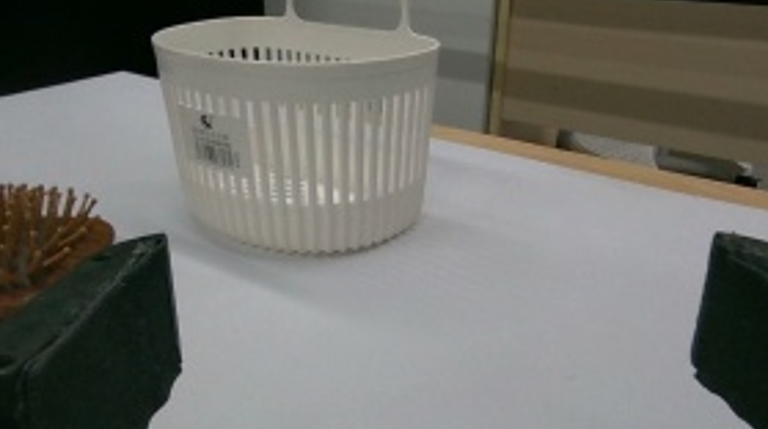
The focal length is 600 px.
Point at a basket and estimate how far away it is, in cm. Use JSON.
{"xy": [298, 97], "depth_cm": 26.8}
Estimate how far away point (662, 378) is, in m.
0.23
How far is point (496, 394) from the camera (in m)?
0.22
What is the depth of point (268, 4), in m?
1.73
